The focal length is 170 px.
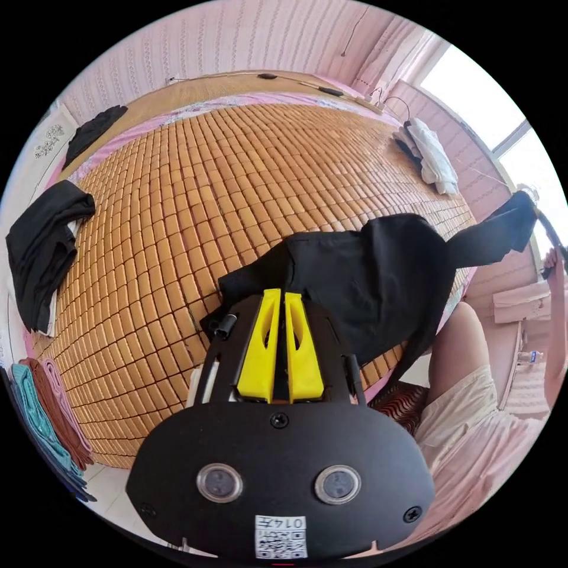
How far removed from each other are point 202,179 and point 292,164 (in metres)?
0.202

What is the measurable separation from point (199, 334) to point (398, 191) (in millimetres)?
603

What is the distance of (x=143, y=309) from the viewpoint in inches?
8.02

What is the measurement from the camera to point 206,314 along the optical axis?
22.4 centimetres

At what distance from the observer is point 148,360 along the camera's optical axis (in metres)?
0.189

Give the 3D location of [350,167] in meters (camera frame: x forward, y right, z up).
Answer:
(0.356, 0.175, 0.328)

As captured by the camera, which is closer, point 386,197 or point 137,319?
point 137,319

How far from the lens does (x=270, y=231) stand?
0.895 ft

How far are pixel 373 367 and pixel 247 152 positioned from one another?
1.715ft

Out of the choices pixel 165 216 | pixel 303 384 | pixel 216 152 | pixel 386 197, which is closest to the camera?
pixel 303 384

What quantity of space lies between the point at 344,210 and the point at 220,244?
0.254 m

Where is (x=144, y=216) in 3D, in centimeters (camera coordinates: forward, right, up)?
(23.0, -26.9, 13.9)

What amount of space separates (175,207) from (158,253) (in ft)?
0.309

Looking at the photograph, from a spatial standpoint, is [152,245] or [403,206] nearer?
[152,245]

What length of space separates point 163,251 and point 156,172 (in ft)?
0.735

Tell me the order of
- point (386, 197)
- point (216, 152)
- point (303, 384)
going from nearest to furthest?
point (303, 384) → point (216, 152) → point (386, 197)

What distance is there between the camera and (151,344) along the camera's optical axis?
196 millimetres

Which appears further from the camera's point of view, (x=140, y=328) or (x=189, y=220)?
(x=189, y=220)

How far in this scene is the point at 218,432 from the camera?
4.1 centimetres

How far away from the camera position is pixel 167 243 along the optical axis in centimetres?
23.3

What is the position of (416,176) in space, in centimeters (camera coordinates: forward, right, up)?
(43.4, 51.2, 44.2)

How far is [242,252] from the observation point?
25.5 centimetres

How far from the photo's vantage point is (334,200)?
1.040ft
